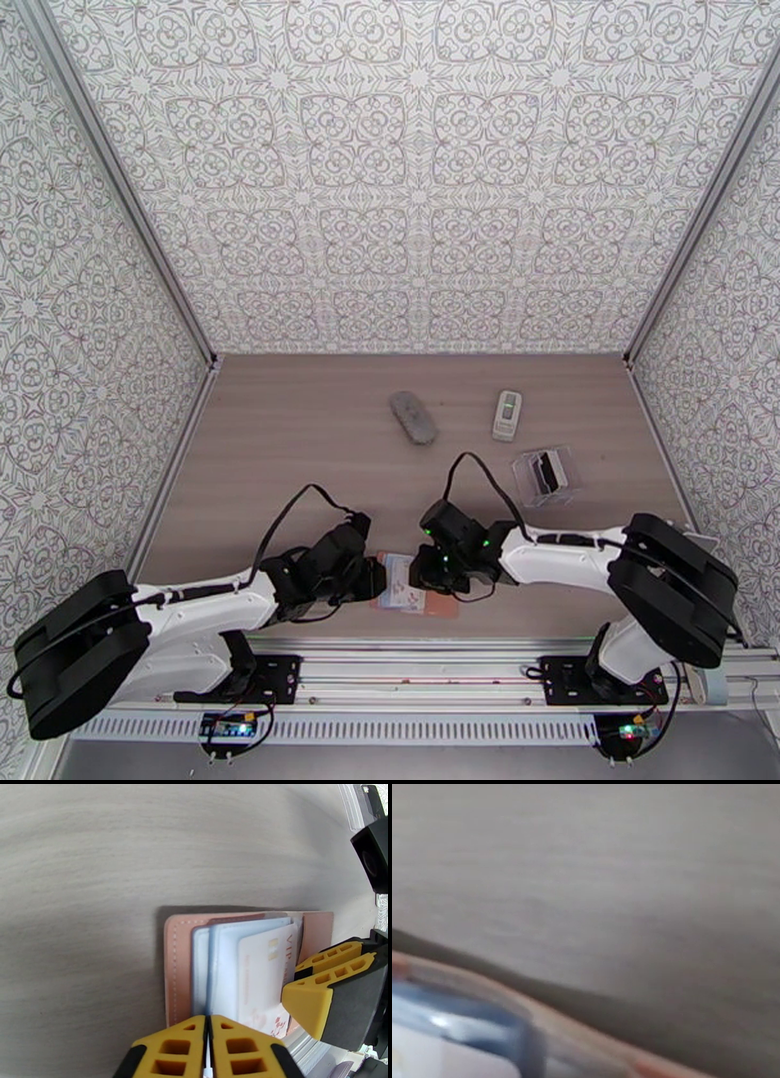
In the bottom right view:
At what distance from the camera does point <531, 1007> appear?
7.0 cm
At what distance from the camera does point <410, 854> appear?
7.2 cm
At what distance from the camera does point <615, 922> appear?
6.3 cm
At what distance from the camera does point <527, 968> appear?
7.0 cm
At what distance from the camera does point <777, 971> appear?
5.5 cm
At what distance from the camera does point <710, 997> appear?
6.0 cm
